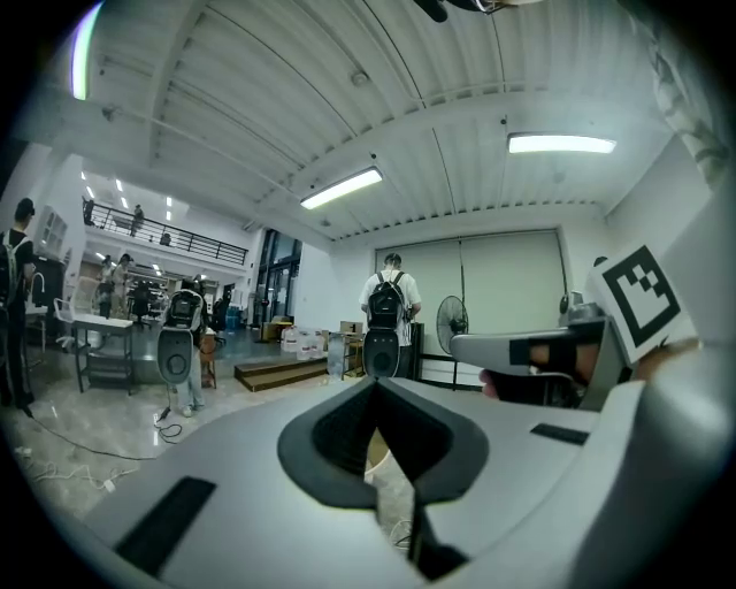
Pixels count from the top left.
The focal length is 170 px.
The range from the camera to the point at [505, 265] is two hundred forty-eight centimetres.
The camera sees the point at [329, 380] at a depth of two hundred seventy-one centimetres.
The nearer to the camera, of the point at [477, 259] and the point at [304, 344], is the point at [477, 259].
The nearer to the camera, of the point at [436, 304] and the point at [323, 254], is the point at [436, 304].
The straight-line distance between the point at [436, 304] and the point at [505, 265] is one hundred thirty-seven centimetres.
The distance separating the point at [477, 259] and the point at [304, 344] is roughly three hundred fifty-five centimetres.
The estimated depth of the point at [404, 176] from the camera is one hundred ninety-eight centimetres.
